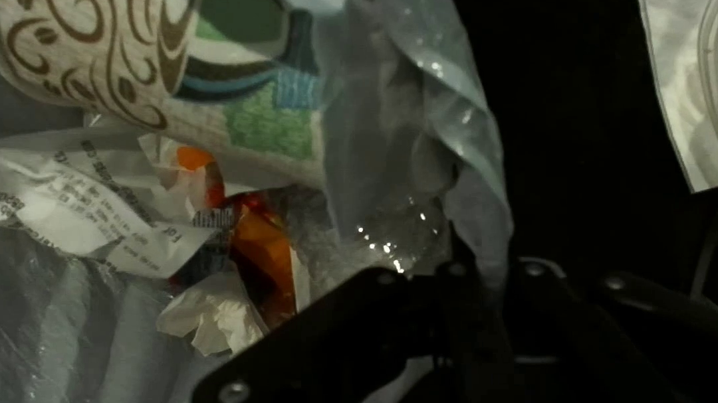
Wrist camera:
Operator: Now determine: the spot at (623, 66) or the spot at (709, 83), which is farther from the camera? Answer in JSON.
Robot: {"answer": "spot at (623, 66)"}
Operator: depth from camera for the spot at (495, 359)
Answer in m. Answer in JSON.
Robot: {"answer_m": 0.086}
Operator: Which of these is closer to the viewer: the spot at (633, 33) or the spot at (675, 312)? Answer in JSON.
Robot: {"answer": "spot at (675, 312)"}
